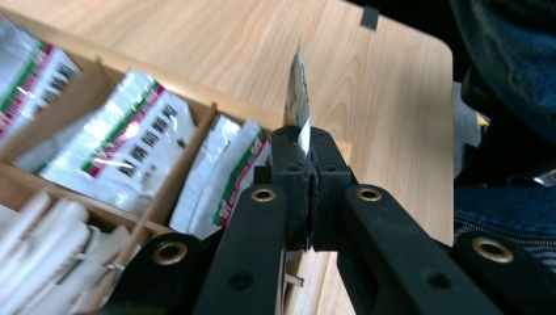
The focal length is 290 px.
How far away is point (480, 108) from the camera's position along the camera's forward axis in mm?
298

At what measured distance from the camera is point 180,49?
10.81 inches

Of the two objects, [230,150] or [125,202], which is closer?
[125,202]

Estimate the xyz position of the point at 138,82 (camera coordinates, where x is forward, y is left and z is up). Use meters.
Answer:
(0.148, 0.073, 0.040)

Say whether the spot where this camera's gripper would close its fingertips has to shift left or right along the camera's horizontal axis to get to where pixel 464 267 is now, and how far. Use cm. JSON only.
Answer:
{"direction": "right", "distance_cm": 2.8}

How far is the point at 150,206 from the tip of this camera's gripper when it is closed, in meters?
0.069

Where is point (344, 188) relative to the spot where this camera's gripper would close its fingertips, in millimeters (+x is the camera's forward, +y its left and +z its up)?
(-26, -10, -7)

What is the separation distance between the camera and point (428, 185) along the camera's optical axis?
248 mm

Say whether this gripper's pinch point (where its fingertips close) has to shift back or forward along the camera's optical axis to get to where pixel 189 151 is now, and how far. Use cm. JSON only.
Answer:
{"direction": "forward", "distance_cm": 3.1}

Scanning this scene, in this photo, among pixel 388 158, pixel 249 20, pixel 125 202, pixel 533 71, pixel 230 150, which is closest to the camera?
pixel 125 202

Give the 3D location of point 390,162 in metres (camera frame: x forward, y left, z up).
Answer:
(0.253, -0.100, -0.004)

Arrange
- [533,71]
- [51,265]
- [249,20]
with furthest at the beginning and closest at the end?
1. [249,20]
2. [533,71]
3. [51,265]

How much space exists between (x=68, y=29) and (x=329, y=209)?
301mm

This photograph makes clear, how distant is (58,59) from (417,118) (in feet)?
0.963

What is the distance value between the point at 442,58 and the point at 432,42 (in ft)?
0.092

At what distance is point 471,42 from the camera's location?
21.6 centimetres

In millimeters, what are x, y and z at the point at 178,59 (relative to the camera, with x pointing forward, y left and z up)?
(268, 93, 92)

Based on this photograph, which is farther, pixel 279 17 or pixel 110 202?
pixel 279 17

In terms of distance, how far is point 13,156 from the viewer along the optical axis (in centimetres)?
12.6

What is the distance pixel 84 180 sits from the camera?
0.122 metres

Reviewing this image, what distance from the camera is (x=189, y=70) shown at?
263mm

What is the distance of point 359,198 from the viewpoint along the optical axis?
7.6cm

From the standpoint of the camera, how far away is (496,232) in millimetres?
264

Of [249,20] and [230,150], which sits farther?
[249,20]

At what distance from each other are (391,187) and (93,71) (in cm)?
22.7

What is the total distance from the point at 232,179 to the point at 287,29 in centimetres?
23.4

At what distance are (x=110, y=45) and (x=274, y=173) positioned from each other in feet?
0.834
